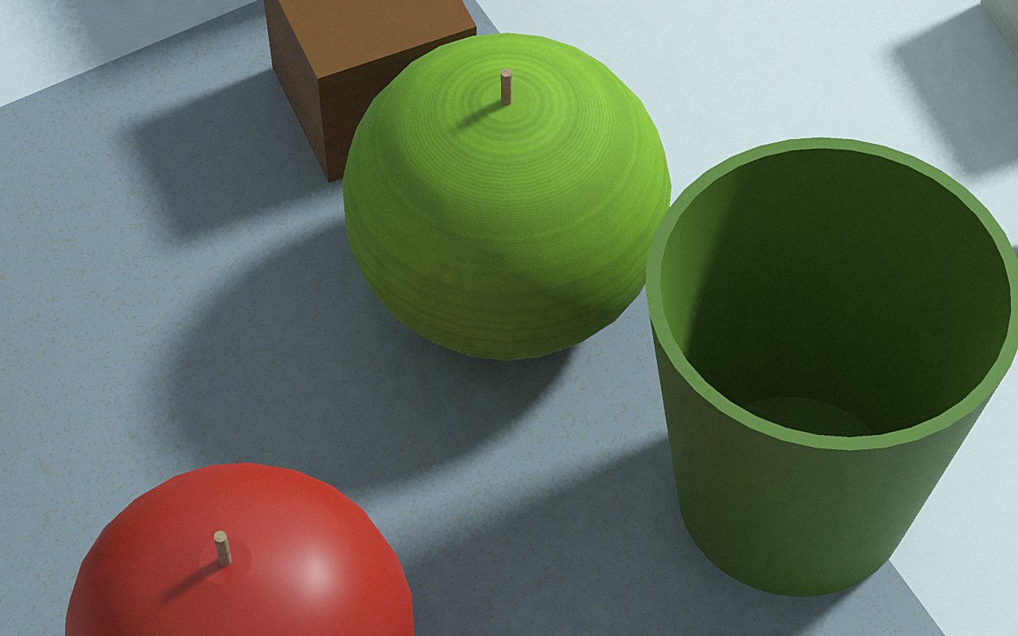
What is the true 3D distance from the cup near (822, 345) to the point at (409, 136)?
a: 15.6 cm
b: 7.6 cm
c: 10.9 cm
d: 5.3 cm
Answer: c
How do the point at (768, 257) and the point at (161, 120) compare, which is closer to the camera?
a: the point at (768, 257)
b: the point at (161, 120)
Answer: a
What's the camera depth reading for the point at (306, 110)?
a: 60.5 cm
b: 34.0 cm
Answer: a
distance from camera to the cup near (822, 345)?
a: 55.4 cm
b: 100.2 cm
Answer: a
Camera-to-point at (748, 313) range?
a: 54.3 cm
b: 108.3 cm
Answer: a
